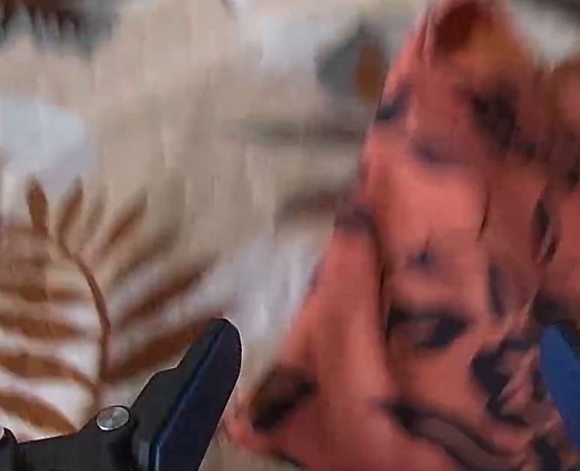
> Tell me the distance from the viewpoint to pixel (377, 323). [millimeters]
137 mm
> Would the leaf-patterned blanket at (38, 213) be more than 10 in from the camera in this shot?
no
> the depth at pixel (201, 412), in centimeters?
9.3 cm
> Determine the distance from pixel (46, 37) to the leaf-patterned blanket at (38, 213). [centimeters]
12.3 cm
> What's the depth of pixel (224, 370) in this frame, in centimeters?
10.8 cm
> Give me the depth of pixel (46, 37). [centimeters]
22.8 cm
